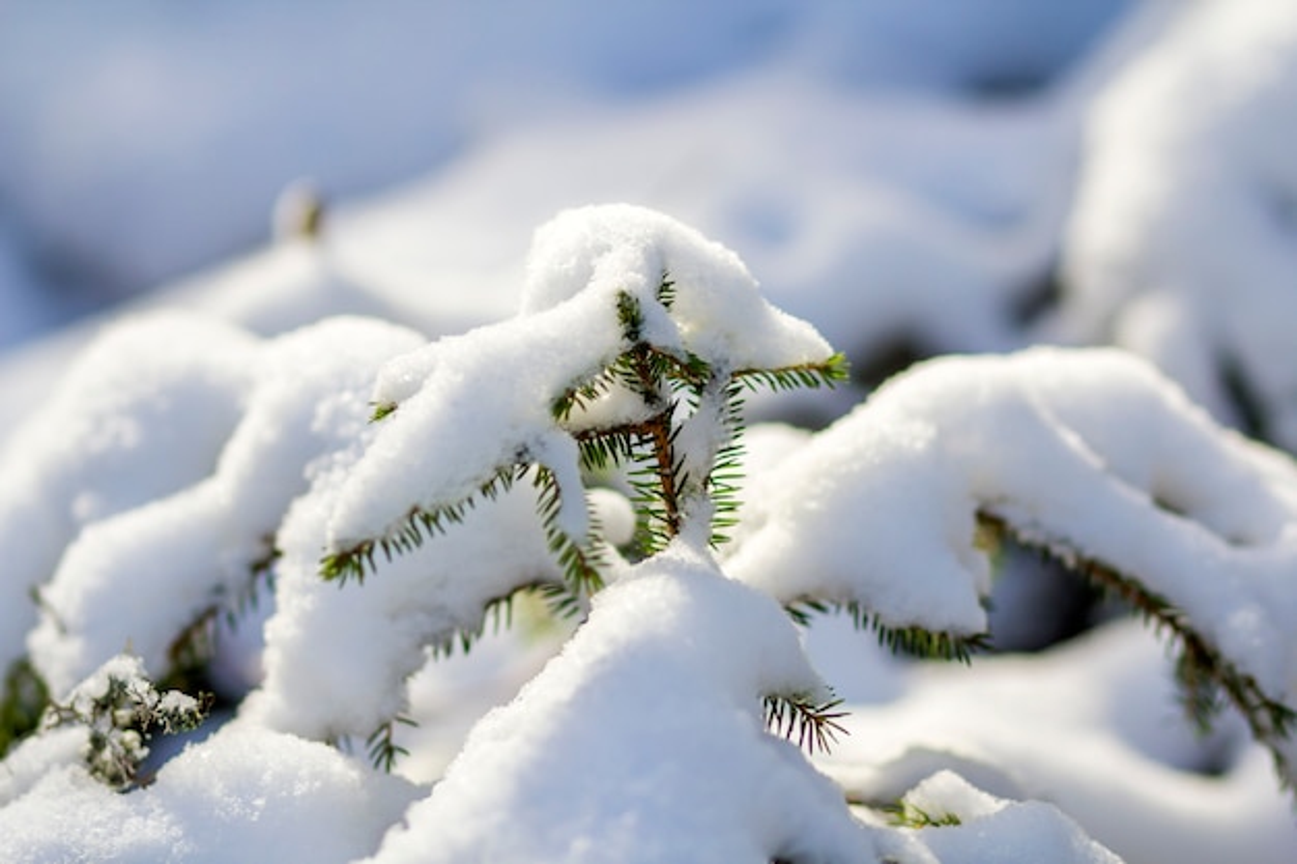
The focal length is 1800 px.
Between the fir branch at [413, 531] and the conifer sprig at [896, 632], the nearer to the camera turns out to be the fir branch.
